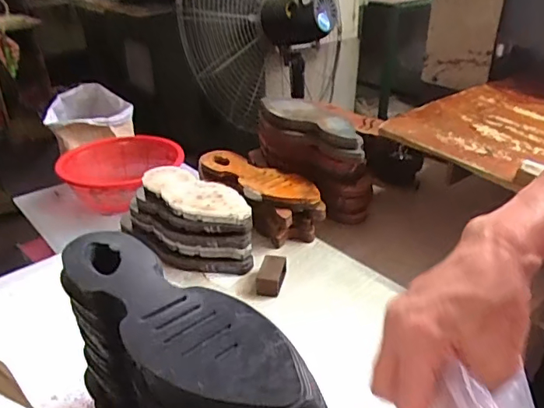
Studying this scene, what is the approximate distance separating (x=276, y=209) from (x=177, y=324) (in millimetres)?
488

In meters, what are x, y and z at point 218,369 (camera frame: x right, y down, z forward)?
(-0.040, 0.123, 0.374)

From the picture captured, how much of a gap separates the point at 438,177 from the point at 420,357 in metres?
0.852

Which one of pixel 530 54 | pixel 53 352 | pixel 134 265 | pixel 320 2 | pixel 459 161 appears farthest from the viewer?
pixel 320 2

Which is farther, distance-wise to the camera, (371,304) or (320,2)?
(320,2)

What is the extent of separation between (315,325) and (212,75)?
79.8 centimetres

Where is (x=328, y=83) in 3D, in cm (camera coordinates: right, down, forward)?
(24.4, -52.2, 215.9)

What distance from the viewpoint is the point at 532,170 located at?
695mm

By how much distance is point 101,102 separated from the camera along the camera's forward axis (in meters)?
2.448

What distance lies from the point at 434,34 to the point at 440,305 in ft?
3.446

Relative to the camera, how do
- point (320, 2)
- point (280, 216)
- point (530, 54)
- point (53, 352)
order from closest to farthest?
point (53, 352), point (280, 216), point (530, 54), point (320, 2)

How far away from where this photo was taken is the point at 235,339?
0.399 meters

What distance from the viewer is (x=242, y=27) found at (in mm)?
1393

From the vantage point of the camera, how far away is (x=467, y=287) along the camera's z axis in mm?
299

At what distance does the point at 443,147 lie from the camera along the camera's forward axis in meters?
0.818

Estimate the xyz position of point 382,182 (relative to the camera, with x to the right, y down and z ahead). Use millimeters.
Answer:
(244, -47, 1089)

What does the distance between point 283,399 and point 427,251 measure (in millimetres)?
671

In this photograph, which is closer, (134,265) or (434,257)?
(134,265)

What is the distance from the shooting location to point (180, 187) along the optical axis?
34.87 inches

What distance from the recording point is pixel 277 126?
994mm

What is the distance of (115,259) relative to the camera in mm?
500

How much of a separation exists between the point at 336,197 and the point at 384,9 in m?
1.907
